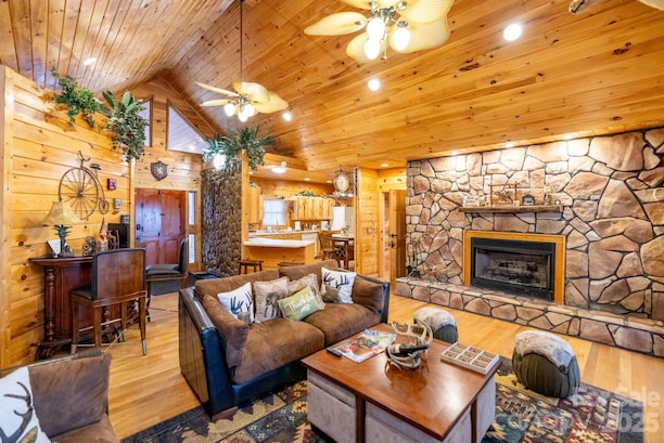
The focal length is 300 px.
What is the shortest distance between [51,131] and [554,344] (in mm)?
5217

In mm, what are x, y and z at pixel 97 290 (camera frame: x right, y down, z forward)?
(-2316, 685, 3051)

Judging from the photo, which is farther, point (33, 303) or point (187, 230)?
point (187, 230)

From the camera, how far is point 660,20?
2.27 meters

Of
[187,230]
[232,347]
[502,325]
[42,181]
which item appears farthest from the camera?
[187,230]

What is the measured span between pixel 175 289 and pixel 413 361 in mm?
5452

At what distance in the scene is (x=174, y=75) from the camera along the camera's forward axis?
6.53 metres

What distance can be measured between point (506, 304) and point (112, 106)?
233 inches

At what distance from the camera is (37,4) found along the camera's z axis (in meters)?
2.37

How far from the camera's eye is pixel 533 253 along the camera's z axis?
4.46 m

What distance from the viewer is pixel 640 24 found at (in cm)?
233

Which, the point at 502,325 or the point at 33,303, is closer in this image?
the point at 33,303

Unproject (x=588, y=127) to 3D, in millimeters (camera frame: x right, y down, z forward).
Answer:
(3063, -1126, 3563)

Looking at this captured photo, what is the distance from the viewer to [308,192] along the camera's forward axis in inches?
369

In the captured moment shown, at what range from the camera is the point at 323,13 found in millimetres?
3415

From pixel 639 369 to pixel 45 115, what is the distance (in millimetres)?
6428

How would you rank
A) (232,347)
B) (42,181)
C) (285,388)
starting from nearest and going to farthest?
(232,347) → (285,388) → (42,181)

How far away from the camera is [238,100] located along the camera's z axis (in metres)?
3.44

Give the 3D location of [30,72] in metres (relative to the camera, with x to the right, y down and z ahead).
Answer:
(-3.12, -1.55, 3.20)

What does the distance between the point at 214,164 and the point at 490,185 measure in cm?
545

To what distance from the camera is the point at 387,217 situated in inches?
282

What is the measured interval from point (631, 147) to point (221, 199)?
22.1 ft

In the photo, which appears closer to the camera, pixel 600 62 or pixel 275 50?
pixel 600 62
